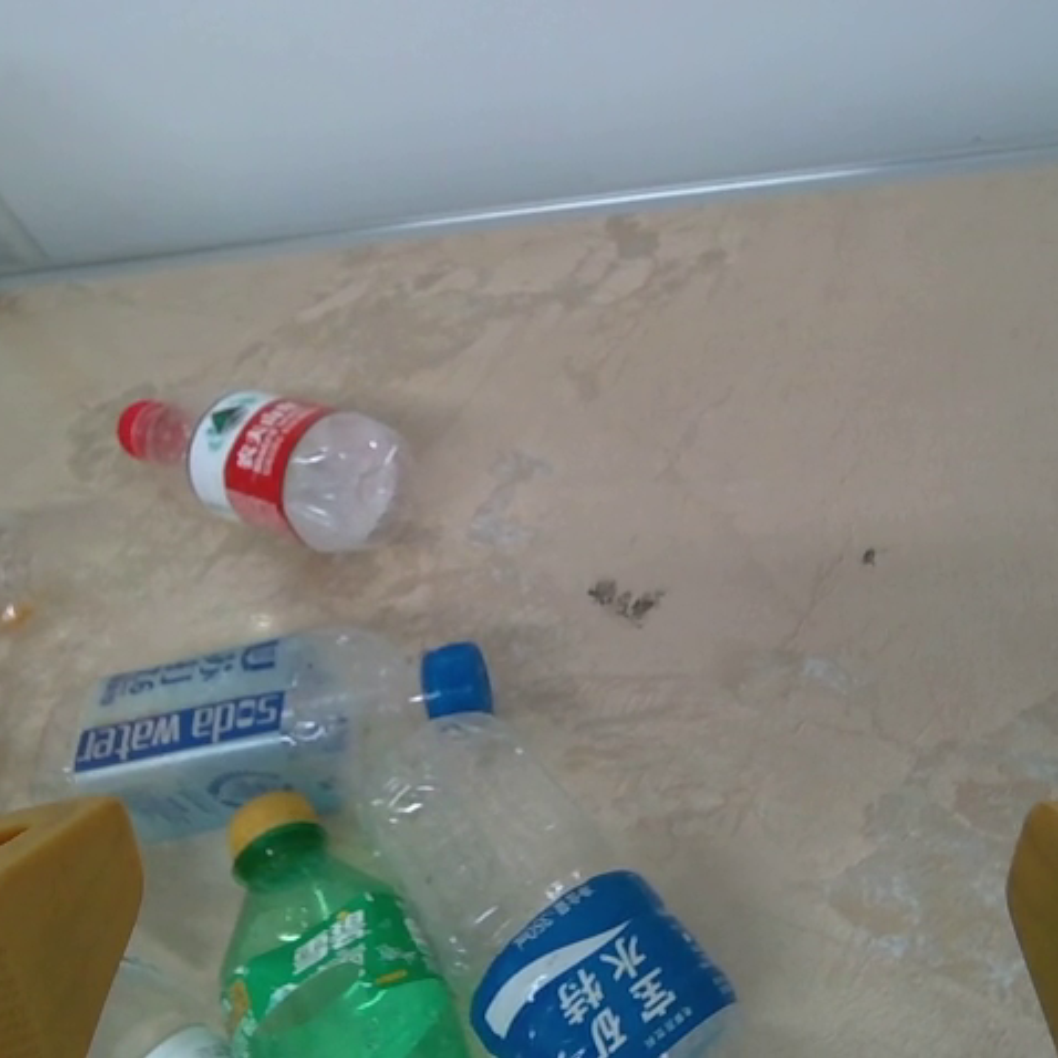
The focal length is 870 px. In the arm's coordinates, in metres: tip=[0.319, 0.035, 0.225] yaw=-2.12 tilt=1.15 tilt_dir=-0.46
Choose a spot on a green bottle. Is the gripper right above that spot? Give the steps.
Green bottle: at (333, 979)
Where the gripper would land: (695, 1048)
Error right in the picture ≈ -0.099 m
Error up in the picture ≈ 0.019 m
Picture right, in the arm's axes = (cos(yaw), sin(yaw)) = (cos(-2.12), sin(-2.12)) = (-0.522, -0.853)
Picture up, in the arm's axes = (-sin(yaw), cos(yaw)) = (0.853, -0.522)
Move = error right × picture right + error up × picture up = -0.099 × (-0.522, -0.853) + 0.019 × (0.853, -0.522) = (0.068, 0.075) m
Target = tip + move = (0.319, 0.035) + (0.068, 0.075) = (0.387, 0.110) m
Length of the move = √(0.068² + 0.075²) = 0.101 m
Lined up (within 0.02 m)? 0.101 ≥ 0.02, so no
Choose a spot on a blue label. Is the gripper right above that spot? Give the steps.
Blue label: at (240, 718)
Where the gripper would land: (695, 1048)
Error right in the picture ≈ -0.147 m
Error up in the picture ≈ 0.101 m
Picture right, in the arm's axes = (cos(yaw), sin(yaw)) = (cos(-2.12), sin(-2.12)) = (-0.522, -0.853)
Picture up, in the arm's axes = (-sin(yaw), cos(yaw)) = (0.853, -0.522)
Move = error right × picture right + error up × picture up = -0.147 × (-0.522, -0.853) + 0.101 × (0.853, -0.522) = (0.163, 0.073) m
Target = tip + move = (0.319, 0.035) + (0.163, 0.073) = (0.482, 0.108) m
Length of the move = √(0.163² + 0.073²) = 0.179 m
Lined up (within 0.02 m)? 0.179 ≥ 0.02, so no
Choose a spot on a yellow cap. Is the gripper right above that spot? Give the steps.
Yellow cap: at (257, 817)
Where the gripper would land: (695, 1048)
Error right in the picture ≈ -0.145 m
Error up in the picture ≈ 0.073 m
Picture right, in the arm's axes = (cos(yaw), sin(yaw)) = (cos(-2.12), sin(-2.12)) = (-0.522, -0.853)
Picture up, in the arm's axes = (-sin(yaw), cos(yaw)) = (0.853, -0.522)
Move = error right × picture right + error up × picture up = -0.145 × (-0.522, -0.853) + 0.073 × (0.853, -0.522) = (0.138, 0.086) m
Target = tip + move = (0.319, 0.035) + (0.138, 0.086) = (0.457, 0.121) m
Length of the move = √(0.138² + 0.086²) = 0.163 m
Lined up (within 0.02 m)? 0.163 ≥ 0.02, so no
